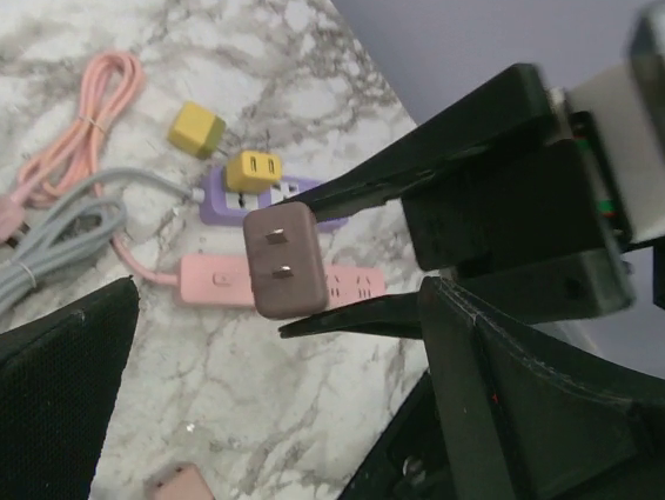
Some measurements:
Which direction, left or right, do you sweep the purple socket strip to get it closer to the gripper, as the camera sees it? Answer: right
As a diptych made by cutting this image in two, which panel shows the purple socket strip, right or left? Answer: left
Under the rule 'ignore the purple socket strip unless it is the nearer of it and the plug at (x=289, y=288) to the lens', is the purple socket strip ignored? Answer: yes
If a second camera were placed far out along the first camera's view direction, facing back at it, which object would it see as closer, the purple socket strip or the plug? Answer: the purple socket strip
